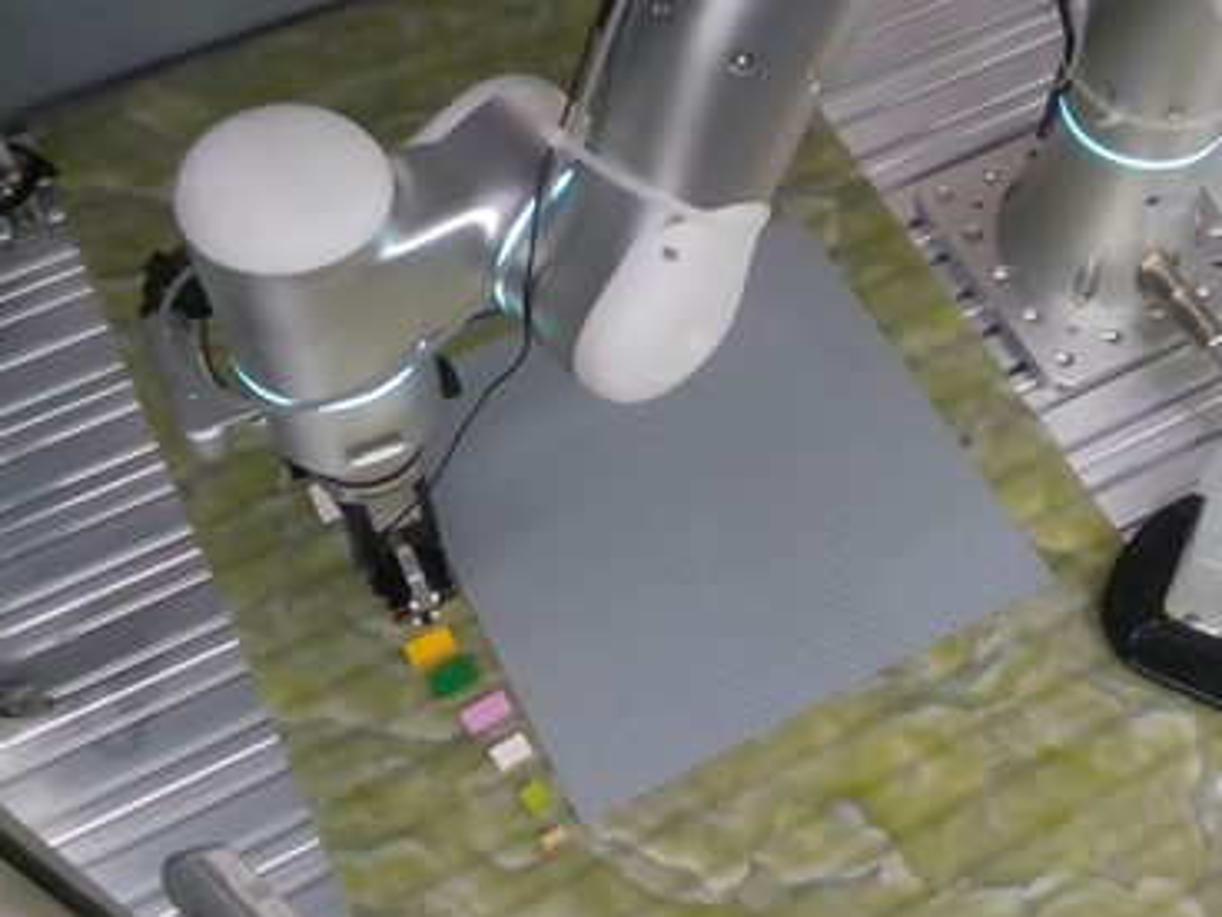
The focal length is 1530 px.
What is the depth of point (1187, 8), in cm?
95.7
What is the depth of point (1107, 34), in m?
1.014
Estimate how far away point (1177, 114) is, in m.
1.034
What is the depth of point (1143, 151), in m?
1.067
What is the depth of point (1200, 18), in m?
0.960
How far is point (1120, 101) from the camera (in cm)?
103.8
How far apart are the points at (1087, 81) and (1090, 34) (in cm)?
3.3
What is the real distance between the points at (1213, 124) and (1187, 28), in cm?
10.6
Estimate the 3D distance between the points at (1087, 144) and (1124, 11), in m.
0.115
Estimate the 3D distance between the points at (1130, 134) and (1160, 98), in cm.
4.0
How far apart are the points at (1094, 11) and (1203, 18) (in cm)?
8.9
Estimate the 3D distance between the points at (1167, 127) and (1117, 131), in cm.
3.4
